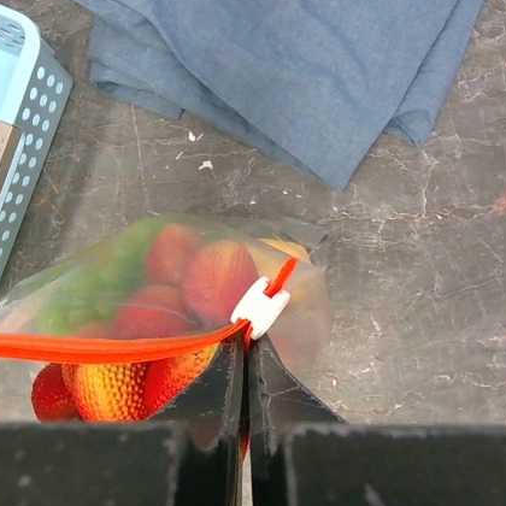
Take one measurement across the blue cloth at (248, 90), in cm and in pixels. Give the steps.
Real size ≈ 25.6 cm
Endpoints: (106, 90), (448, 90)
Size in the image = 448 - 106 = 342 px
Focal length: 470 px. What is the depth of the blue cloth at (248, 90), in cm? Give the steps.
Distance from the camera = focal length × real size / size in the image = 470 × 25.6 / 342 = 35.2 cm
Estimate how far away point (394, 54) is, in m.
0.34
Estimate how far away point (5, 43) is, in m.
0.34
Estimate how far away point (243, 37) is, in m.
0.34
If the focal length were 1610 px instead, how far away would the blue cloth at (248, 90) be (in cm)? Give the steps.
Distance from the camera = focal length × real size / size in the image = 1610 × 25.6 / 342 = 120.5 cm
